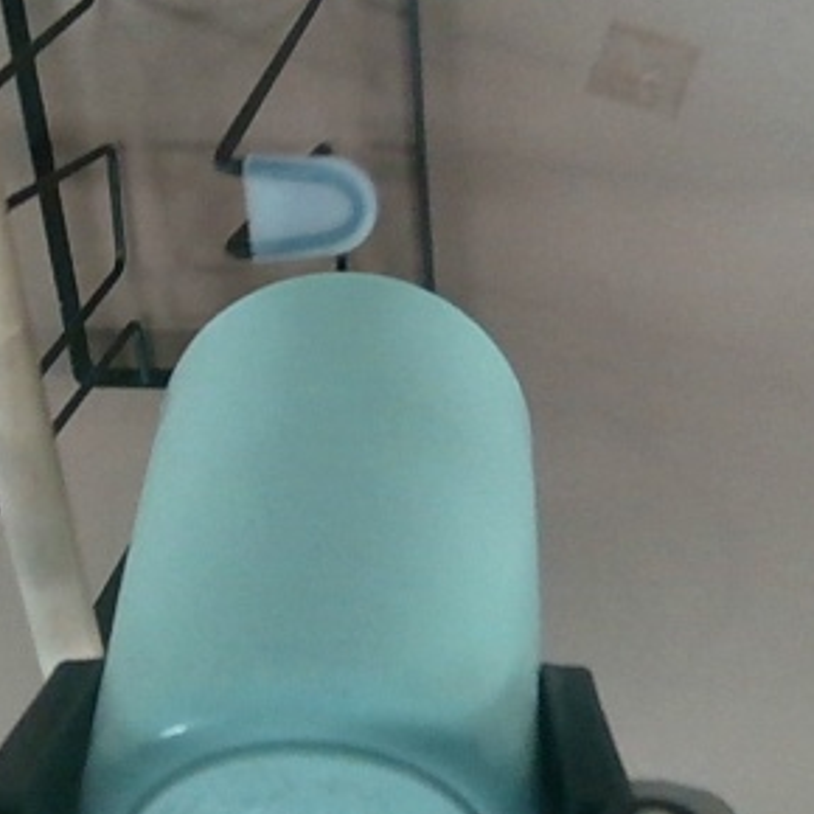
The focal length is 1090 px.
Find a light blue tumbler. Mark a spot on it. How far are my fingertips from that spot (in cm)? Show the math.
Where the fingertips would meet: pixel (331, 717), depth ≈ 16.4 cm
Light blue tumbler: pixel (312, 809), depth ≈ 12.1 cm
Ahead = object depth − fingertip depth = 12.1 − 16.4 = -4.3 cm
Right of the fingertips ≈ 0.1 cm
Down from the fingertips ≈ -0.5 cm
Straight-line distance = √(ahead² + right² + down²) = √((-4.3)² + 0.1² + (-0.5)²) = 4.3 cm
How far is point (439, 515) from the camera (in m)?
0.144
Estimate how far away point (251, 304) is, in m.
0.188
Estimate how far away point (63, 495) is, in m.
0.221
